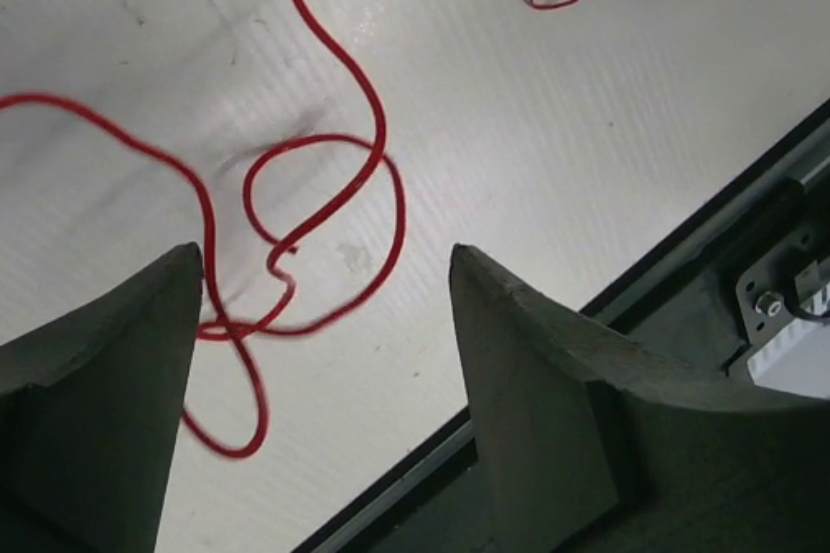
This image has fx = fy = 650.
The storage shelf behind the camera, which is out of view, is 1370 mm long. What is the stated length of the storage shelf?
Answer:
1370 mm
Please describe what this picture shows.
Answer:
The picture shows a looped and tangled red cord on a pale, faintly grained surface, viewed between two dark gripper fingers, with a black-framed edge and some hardware at the lower right.
What is the lateral distance, with direction, from the gripper tips to the black rail at (723, 208) (centimetres)? Format: JSON Use signs: + is right.
Answer:
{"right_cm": 20.2}
How far forward is the black rail at (723, 208), measured from the fingertips along where the gripper points (centimetres)? Format: JSON
Answer:
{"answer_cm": 11.6}
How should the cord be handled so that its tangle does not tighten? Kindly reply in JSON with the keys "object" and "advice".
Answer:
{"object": "cord", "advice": "Grip a single strand gently away from the crossings, lift it slowly, and loosen the loops before applying any tension."}
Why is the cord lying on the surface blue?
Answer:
The cord is not blue; it is red.
